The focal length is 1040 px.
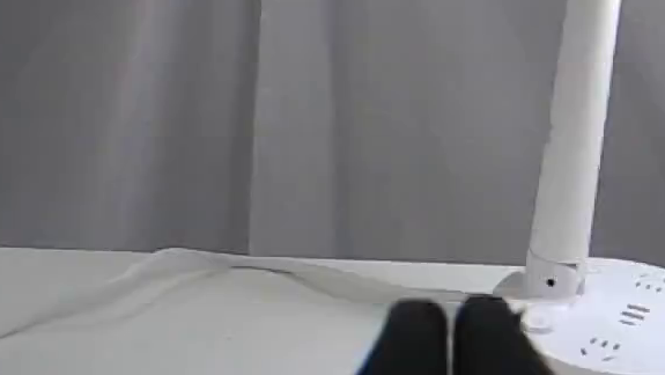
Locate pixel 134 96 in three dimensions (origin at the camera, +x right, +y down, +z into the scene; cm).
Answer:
(-27.2, -12.7, 147.2)

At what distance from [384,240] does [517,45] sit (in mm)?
332

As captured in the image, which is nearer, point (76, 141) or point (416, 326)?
point (416, 326)

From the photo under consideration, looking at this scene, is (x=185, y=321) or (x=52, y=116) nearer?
(x=185, y=321)

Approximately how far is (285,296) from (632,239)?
94.2 cm

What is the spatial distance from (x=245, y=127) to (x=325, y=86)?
0.126 metres

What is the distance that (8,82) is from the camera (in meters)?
1.496

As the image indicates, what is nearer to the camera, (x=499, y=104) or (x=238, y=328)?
(x=238, y=328)

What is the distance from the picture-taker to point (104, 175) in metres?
1.503

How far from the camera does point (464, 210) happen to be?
146.0 centimetres

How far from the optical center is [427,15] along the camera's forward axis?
1403mm

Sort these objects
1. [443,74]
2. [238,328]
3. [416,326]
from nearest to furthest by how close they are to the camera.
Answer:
[416,326] → [238,328] → [443,74]

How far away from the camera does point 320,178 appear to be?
146.8cm

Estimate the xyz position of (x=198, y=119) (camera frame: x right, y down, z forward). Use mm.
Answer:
(-185, -95, 1468)

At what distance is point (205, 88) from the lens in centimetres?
145.7

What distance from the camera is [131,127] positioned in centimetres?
148.3

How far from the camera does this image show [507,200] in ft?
4.750

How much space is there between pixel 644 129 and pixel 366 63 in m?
0.407

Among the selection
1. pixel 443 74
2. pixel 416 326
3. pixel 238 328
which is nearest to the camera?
pixel 416 326

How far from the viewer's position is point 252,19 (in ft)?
4.688

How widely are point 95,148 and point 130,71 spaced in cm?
12.2

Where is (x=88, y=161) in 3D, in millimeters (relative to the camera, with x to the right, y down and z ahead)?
(-339, -38, 1502)

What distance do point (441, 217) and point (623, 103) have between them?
0.999ft
